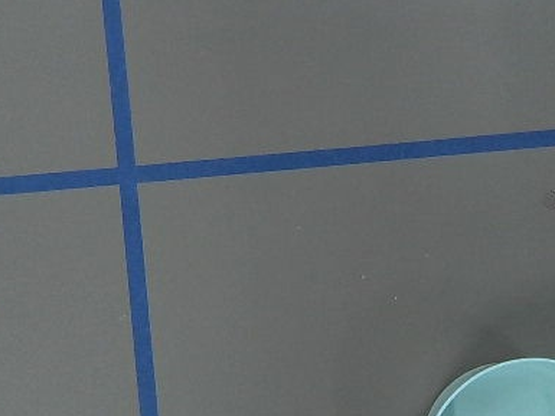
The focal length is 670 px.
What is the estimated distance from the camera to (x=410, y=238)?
398mm

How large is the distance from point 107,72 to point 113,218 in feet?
0.280

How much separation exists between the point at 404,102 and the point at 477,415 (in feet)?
0.632

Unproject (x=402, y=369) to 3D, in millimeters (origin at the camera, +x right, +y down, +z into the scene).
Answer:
(75, 97, 395)

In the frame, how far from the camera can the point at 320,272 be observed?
0.396 meters

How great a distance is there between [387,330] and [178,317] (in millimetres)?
124

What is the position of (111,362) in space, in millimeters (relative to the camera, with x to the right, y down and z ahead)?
(-96, 90, 392)

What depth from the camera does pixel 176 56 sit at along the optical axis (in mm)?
399

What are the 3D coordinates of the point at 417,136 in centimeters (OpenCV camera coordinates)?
(8.4, -4.3, 40.0)

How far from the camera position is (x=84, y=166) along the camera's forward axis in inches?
15.57

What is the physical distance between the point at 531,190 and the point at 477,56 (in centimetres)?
8.7

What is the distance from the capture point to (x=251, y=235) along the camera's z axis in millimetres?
396

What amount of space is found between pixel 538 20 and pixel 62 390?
35.9 centimetres

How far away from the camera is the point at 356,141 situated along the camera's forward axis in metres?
0.399

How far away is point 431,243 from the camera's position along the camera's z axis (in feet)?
1.306

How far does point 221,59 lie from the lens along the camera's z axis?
39.9cm

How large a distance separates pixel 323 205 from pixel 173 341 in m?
0.119

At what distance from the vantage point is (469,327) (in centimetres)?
39.7
